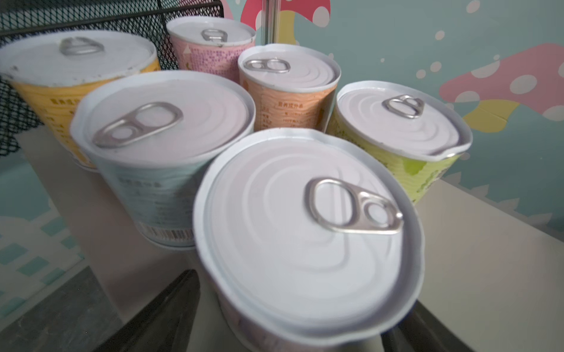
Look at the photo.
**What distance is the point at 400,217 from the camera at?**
2.7 in.

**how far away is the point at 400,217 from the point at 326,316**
1.6 in.

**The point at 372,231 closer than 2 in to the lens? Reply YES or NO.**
NO.

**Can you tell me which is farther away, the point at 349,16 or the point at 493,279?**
The point at 349,16.

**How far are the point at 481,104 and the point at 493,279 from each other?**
17.6 in.

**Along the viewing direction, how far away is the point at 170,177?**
2.9 in.

